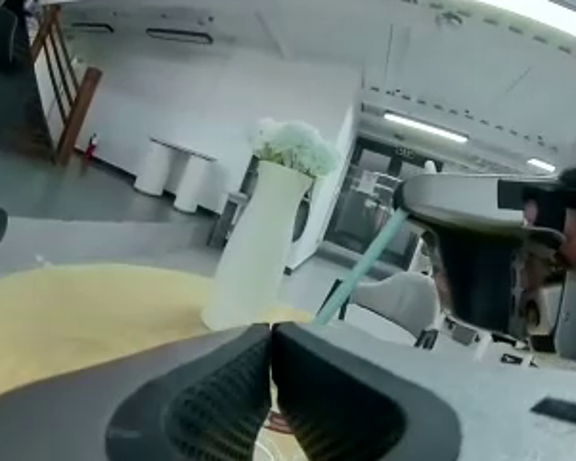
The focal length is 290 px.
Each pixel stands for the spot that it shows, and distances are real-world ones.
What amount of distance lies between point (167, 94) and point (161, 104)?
0.171 metres

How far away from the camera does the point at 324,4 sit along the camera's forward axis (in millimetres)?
2219

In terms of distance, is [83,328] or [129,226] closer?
[83,328]

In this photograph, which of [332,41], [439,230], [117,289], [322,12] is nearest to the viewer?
[439,230]

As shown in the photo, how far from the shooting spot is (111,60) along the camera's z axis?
397.5 cm

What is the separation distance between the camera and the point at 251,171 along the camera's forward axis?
3.592 metres

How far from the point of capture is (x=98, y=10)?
11.210 feet

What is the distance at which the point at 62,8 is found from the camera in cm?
327.1

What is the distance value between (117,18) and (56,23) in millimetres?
1038

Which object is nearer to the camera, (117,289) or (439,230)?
(439,230)

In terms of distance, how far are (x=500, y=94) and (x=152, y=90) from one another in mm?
4830

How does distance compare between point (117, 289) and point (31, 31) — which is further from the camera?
point (31, 31)

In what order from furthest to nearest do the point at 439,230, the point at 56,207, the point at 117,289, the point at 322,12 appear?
1. the point at 322,12
2. the point at 56,207
3. the point at 117,289
4. the point at 439,230

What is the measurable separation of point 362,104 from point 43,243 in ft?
15.171

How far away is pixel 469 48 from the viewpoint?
2.290 m

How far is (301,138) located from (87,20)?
19.922 ft

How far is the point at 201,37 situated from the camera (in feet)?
10.461

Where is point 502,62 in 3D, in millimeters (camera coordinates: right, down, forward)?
(2204, -1596, 2260)

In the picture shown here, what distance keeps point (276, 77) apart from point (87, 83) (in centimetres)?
244.5

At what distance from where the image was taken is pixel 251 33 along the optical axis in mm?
3377

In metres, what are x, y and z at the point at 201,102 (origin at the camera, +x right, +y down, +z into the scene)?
(-1.213, -1.795, 3.702)

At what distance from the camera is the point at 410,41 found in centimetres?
255.6

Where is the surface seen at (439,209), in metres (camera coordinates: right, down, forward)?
(0.096, -0.011, 0.175)
